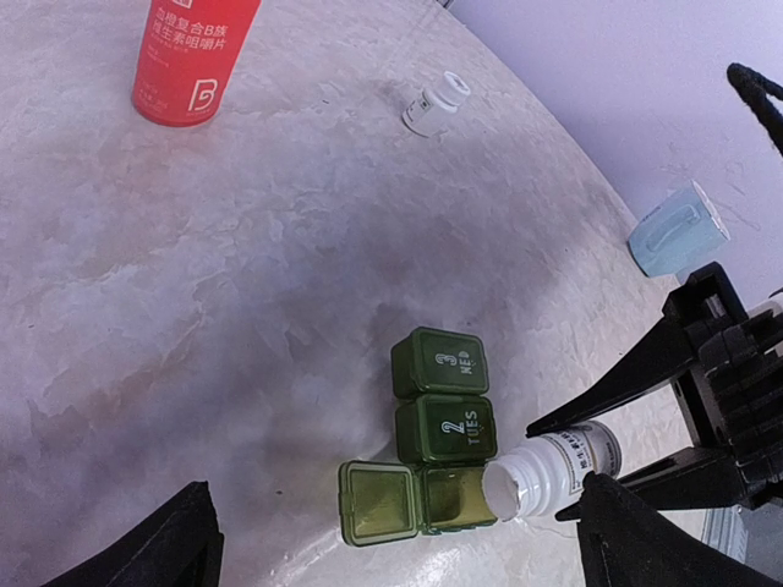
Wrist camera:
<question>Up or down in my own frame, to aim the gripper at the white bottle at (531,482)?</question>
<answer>Down.</answer>
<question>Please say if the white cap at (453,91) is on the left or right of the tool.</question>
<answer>Right.</answer>
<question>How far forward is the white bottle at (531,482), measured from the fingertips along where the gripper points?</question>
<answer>About 0.035 m.</answer>
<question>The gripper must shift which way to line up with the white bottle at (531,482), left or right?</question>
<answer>Right.</answer>
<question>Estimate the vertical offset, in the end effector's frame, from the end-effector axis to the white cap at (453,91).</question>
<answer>Up: 0.093 m.</answer>
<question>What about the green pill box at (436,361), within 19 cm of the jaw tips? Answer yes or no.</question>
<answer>Yes.</answer>
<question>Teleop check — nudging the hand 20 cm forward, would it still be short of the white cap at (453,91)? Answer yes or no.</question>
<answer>Yes.</answer>
